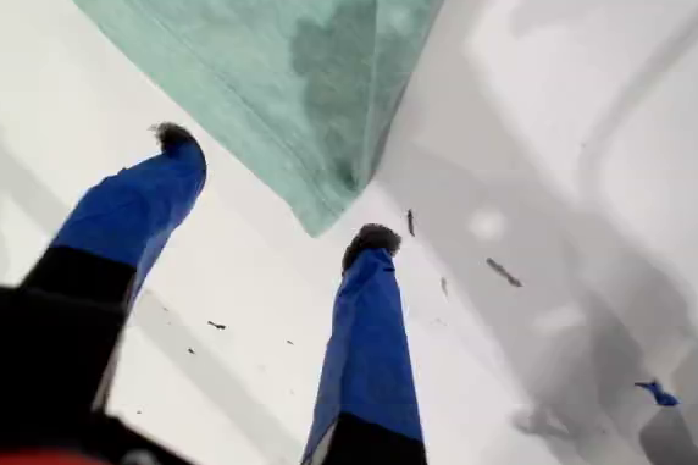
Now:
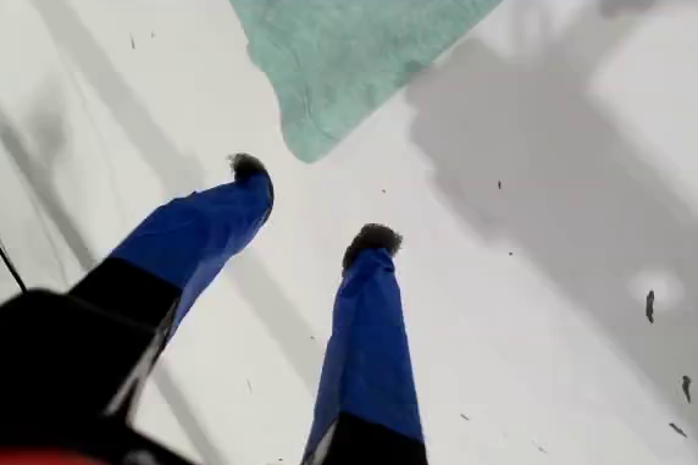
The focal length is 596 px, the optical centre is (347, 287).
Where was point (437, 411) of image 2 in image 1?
[259, 310]
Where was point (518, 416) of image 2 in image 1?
[324, 300]
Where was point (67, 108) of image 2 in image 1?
out of view
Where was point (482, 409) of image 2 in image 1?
[295, 299]
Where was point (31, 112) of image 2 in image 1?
out of view
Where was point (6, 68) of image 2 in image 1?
out of view
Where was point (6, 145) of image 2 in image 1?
out of view
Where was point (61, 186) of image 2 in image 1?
out of view
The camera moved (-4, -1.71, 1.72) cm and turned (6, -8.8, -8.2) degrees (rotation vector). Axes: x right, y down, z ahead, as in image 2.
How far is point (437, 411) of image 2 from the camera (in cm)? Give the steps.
Match in image 1: (259, 310)
Lens distortion: small
Without the rotation = (259, 310) rotated by (-6, 8.8, 8.2) degrees = (344, 366)
Disparity in x = 344 - 437 = -93 px
Pixels from centre = 344 - 347 = -3 px
Depth = (focal length * move right - pixels from centre * move ahead) / disparity = (596 * (-4) - (-3) * 1.72) / (-93) = (-2384 - (-5.16)) / (-93) = -2378.84 / (-93) = 25.6 cm
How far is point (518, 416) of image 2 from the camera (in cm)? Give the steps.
Match in image 1: (324, 300)
Lens distortion: small
Without the rotation = (324, 300) rotated by (-6, 8.8, 8.2) degrees = (410, 366)
Disparity in x = 410 - 518 = -108 px
Pixels from centre = 410 - 347 = 63 px
Depth = (focal length * move right - pixels from centre * move ahead) / disparity = (596 * (-4) - 63 * 1.72) / (-108) = (-2384 - 108.36) / (-108) = -2492.36 / (-108) = 23.1 cm
